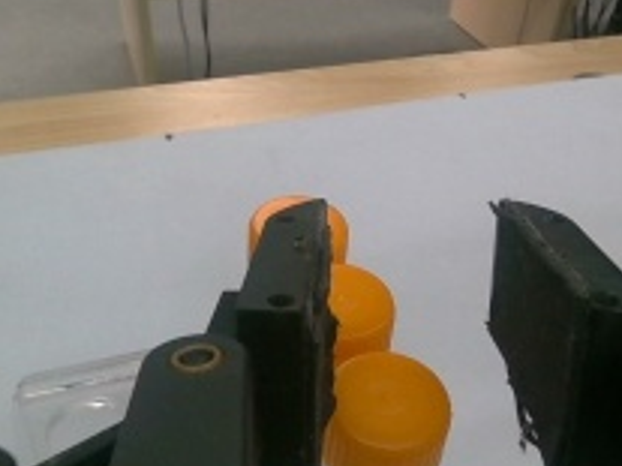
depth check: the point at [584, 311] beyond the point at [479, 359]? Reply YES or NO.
NO
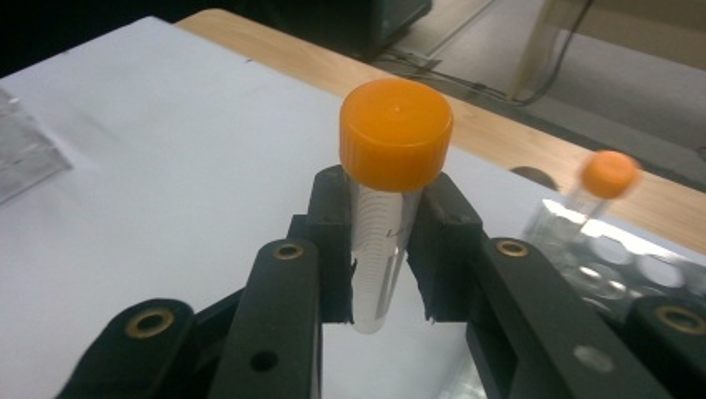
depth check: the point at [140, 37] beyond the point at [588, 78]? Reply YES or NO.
NO
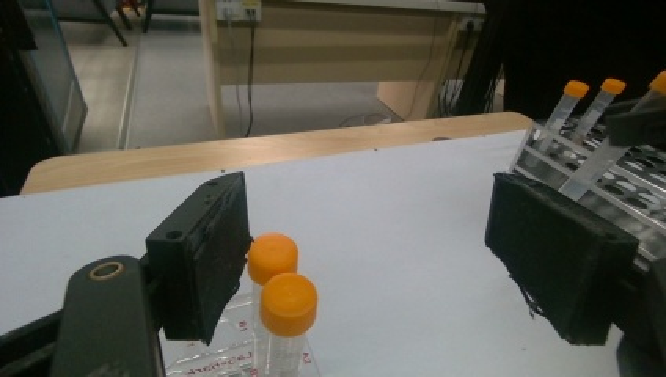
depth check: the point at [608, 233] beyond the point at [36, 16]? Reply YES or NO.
NO
